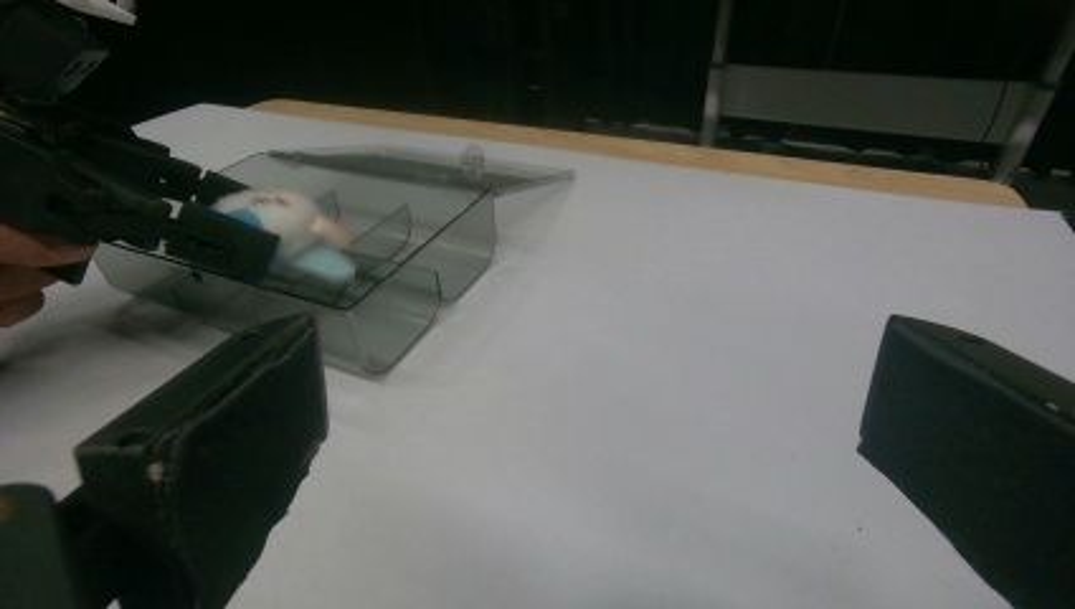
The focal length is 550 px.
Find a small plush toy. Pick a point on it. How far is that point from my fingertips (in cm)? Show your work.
Where the fingertips would meet: at (580, 336), depth: about 11.2 cm
Small plush toy: at (275, 209), depth: about 25.3 cm
Forward = object depth - fingertip depth = 25.3 - 11.2 = 14.1 cm
Right of the fingertips: about -12.9 cm
Down from the fingertips: about -5.0 cm
Straight-line distance = sqrt(forward^2 + right^2 + down^2) = sqrt(14.1^2 + (-12.9)^2 + (-5.0)^2) = 19.8 cm
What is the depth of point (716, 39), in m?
1.557
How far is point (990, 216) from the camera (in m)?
0.347
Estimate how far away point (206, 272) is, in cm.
24.4
